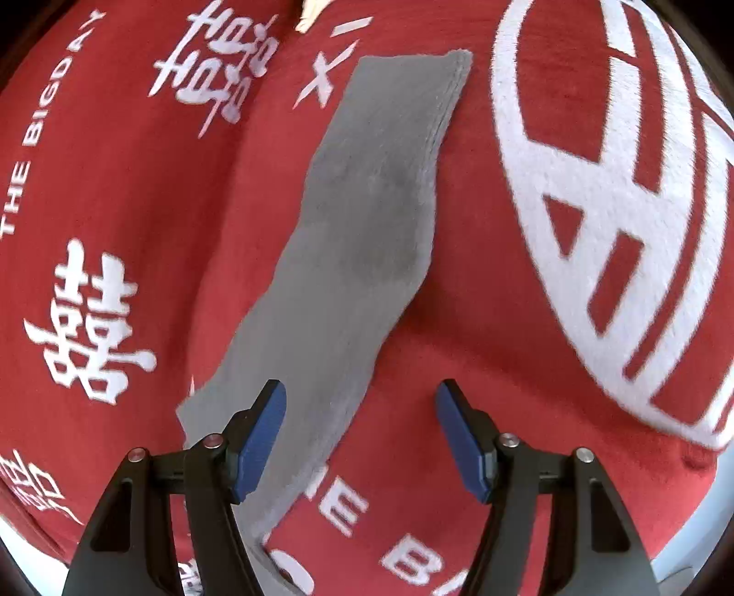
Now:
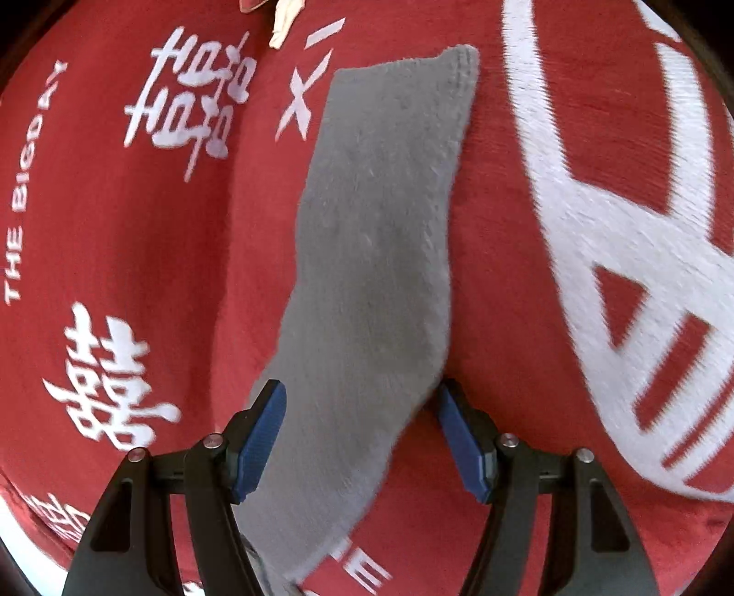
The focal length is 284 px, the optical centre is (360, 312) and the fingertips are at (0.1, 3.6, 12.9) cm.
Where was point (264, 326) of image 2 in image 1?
[260, 264]
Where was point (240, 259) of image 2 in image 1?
[240, 210]
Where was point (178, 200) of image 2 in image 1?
[189, 152]
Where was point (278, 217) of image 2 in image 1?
[288, 168]
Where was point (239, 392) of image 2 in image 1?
[223, 333]
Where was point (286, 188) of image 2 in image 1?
[299, 145]
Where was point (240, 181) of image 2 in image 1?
[250, 143]
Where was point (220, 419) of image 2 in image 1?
[197, 369]
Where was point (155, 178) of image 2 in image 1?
[172, 129]
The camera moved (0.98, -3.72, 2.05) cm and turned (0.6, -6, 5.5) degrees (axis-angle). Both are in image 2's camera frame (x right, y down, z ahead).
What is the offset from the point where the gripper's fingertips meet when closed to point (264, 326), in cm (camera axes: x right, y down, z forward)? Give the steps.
Match in image 1: (260, 264)
Lens distortion: small
With the camera's turn undone = (260, 264) rotated by (-0.6, 6, -5.5) degrees = (289, 277)
Shift in y = 277 - 326 = -49 px
Pixels from centre = 277 - 312 = -35 px
Depth = (focal length * move down - pixels from centre * move ahead) / shift = (284 * (-3.72) - (-35) * 2.05) / (-49) = (-1056.48 - (-71.75)) / (-49) = -984.73 / (-49) = 20.1 cm
Right of the camera: about -7.1 cm
Down from the camera: about 1.0 cm
From the fingertips = (right, down, depth) - fingertips = (-7.1, 1.0, 20.1) - (0.1, 3.6, 12.9) = (-7.2, -2.6, 7.2) cm
Between the fingers? no
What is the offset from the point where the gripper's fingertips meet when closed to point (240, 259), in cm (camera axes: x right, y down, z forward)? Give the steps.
Match in image 1: (240, 210)
Lens distortion: too large to triangulate
Depth: about 24.0 cm
Right of the camera: about -11.0 cm
Down from the camera: about -4.9 cm
From the fingertips = (right, down, depth) - fingertips = (-11.0, -4.9, 24.0) - (0.1, 3.6, 12.9) = (-11.1, -8.5, 11.1) cm
Between the fingers? no
